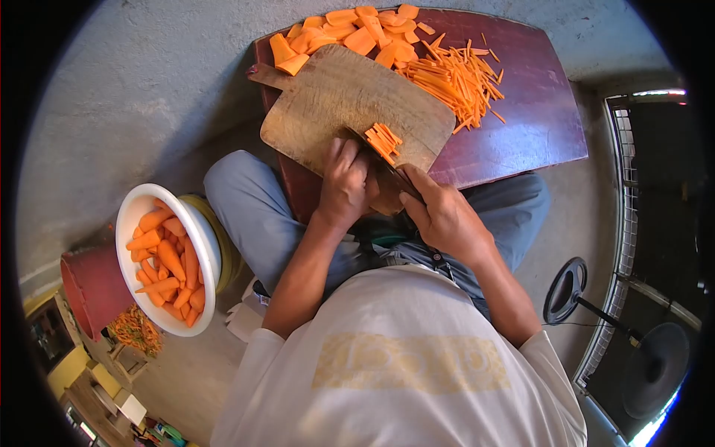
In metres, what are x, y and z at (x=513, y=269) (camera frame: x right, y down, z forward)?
(0.328, 0.077, 0.428)

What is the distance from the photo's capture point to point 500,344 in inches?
8.65

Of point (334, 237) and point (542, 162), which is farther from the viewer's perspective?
point (542, 162)

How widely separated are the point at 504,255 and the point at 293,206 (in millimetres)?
436

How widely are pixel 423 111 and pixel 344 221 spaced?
0.774 ft

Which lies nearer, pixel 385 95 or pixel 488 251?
pixel 488 251

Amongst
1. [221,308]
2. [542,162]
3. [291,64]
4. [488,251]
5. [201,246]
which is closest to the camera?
[488,251]

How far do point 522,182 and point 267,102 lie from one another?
1.807 feet

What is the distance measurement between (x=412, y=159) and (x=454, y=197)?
136mm

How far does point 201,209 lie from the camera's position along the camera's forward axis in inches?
17.47

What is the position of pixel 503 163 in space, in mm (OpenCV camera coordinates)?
(304, -156, 419)

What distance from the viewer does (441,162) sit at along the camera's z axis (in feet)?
1.33

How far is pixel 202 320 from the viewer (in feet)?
1.29

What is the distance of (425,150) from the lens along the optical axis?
367 mm

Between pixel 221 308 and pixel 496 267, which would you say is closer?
pixel 496 267

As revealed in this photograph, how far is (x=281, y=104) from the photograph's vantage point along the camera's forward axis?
1.094ft

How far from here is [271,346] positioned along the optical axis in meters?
0.26

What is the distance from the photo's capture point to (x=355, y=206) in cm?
33.2

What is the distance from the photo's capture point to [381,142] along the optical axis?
35.4cm

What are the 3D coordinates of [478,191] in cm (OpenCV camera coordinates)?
(26.2, -10.1, 48.0)

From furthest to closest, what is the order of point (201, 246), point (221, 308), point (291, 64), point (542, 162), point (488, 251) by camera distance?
point (221, 308)
point (542, 162)
point (201, 246)
point (291, 64)
point (488, 251)

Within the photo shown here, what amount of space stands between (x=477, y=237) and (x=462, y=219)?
3.3cm

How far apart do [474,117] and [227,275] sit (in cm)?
68.6
